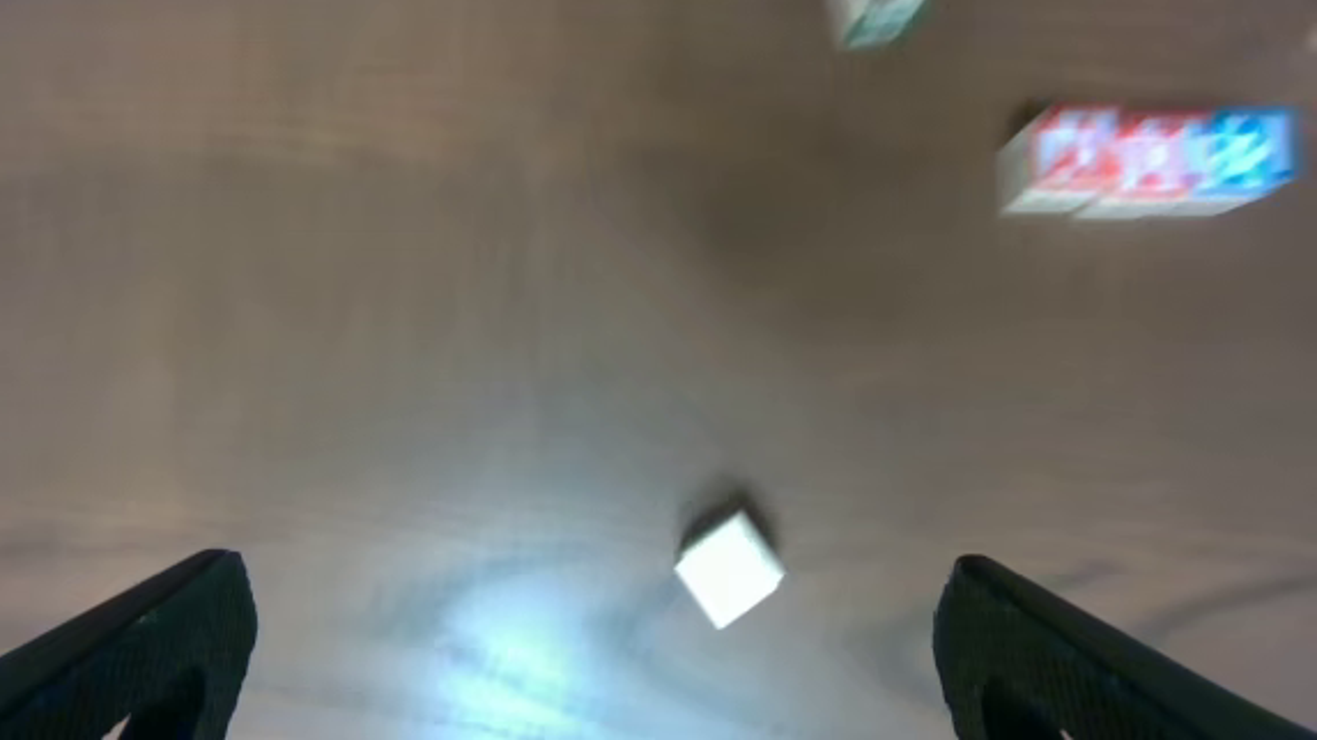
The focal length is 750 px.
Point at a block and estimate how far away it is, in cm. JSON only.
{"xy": [732, 571], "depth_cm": 29.9}
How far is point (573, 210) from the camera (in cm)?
35.5
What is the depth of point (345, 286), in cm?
36.2
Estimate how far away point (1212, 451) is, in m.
0.313
